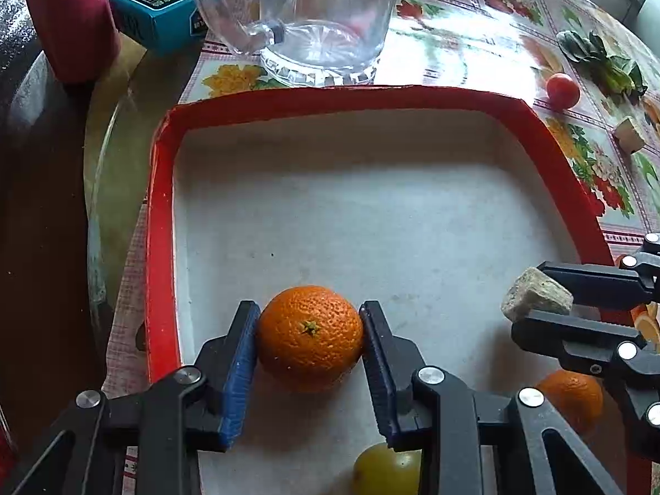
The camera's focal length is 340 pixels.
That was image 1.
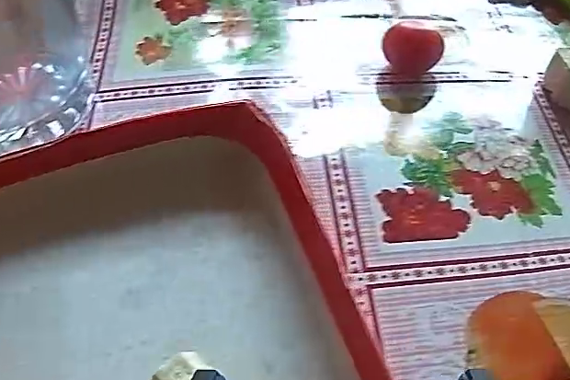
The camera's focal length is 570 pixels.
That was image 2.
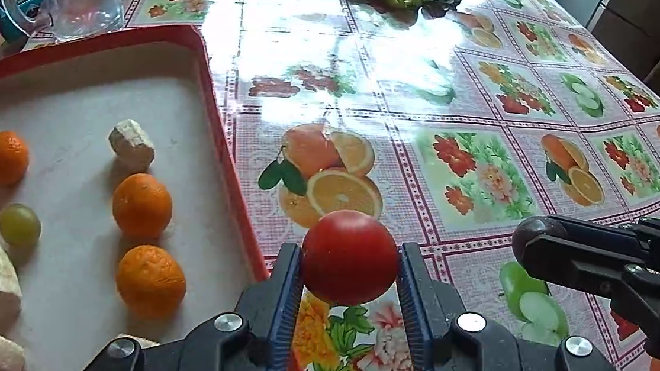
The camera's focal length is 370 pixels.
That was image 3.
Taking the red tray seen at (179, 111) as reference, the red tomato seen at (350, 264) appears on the right side in the photo.
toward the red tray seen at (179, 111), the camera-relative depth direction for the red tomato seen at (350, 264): farther
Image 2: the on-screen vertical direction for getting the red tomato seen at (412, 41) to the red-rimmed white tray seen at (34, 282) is down
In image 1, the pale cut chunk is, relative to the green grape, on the right.
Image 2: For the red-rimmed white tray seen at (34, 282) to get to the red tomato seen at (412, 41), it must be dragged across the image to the right.
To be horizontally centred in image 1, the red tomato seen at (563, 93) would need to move left.
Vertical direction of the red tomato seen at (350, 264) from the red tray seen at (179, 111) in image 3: down
